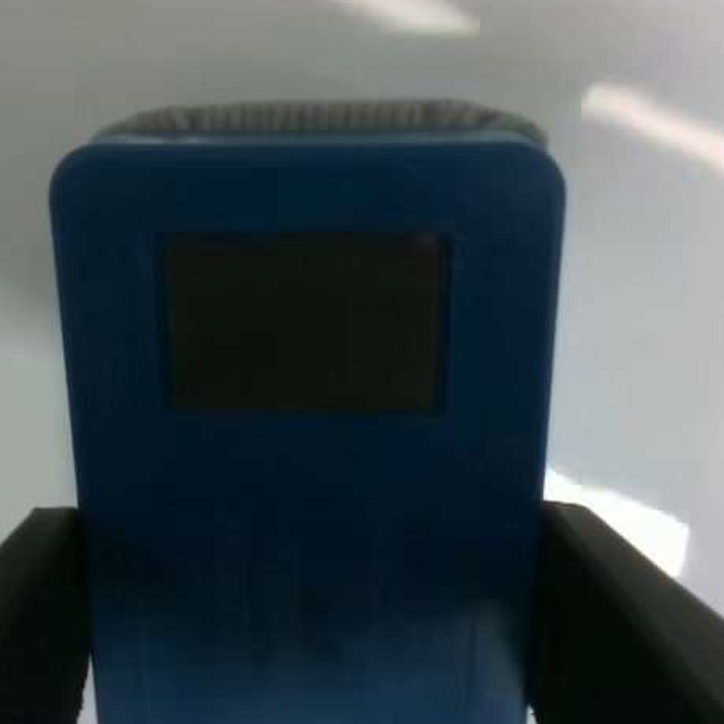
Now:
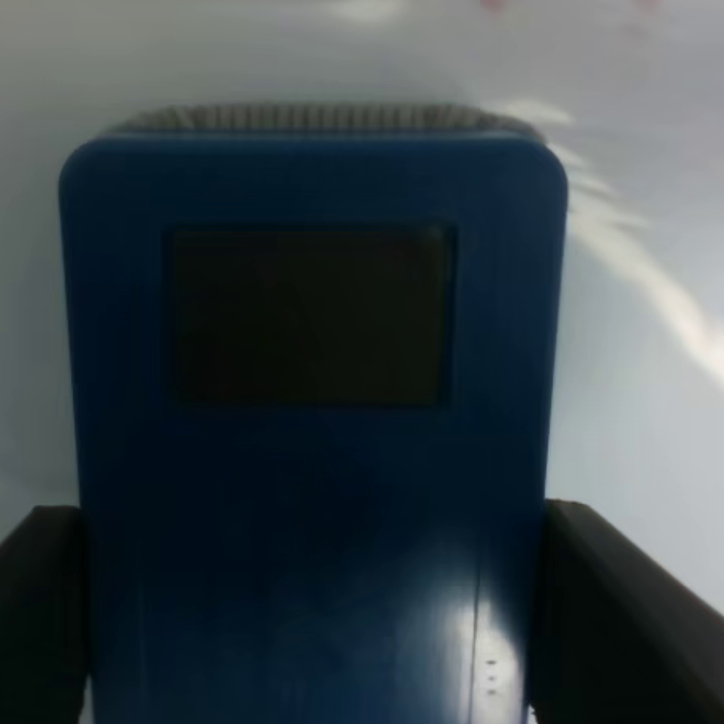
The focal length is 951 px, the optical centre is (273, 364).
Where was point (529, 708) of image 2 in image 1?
moved
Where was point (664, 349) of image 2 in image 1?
out of view
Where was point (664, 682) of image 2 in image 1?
on the gripper
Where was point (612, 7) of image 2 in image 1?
out of view
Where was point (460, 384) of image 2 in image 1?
moved
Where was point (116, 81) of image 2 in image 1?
out of view
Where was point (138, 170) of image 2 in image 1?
moved
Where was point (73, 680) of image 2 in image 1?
on the gripper
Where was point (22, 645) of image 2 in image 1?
on the gripper
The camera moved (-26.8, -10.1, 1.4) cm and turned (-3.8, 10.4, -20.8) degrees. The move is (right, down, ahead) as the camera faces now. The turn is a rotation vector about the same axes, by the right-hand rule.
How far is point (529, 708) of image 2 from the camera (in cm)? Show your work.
Same point in image 1: it moved, so can't triangulate
Depth by eye ≈ 12.0 cm
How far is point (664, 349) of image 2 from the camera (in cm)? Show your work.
Same point in image 1: out of view, so can't triangulate
Depth by eye ≈ 12.8 cm
